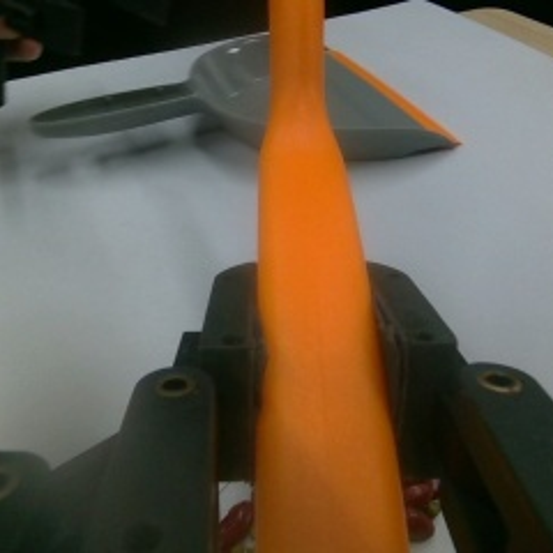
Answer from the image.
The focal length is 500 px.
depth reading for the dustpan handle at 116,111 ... 30.7 centimetres
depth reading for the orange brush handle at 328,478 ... 7.1 centimetres
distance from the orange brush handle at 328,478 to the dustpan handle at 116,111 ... 28.7 centimetres
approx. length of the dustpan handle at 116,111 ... 10.0 centimetres
